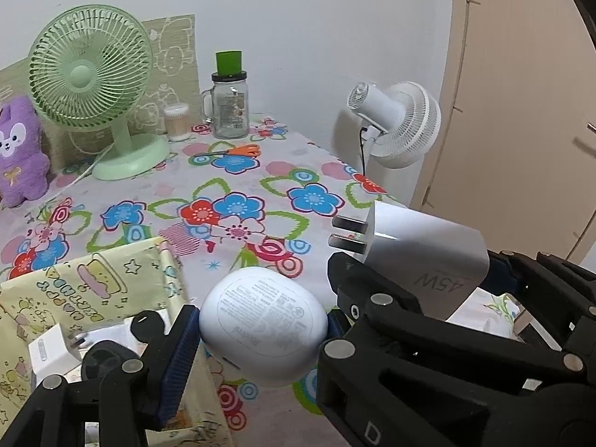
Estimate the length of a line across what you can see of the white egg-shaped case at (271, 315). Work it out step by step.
True size ≈ 4.2 cm
Endpoints: (233, 367), (296, 282)
Size in pixels = √((296 - 233)² + (367 - 282)²) = 106 px
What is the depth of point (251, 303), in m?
0.11
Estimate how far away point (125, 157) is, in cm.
49.4
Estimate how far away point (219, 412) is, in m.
0.13
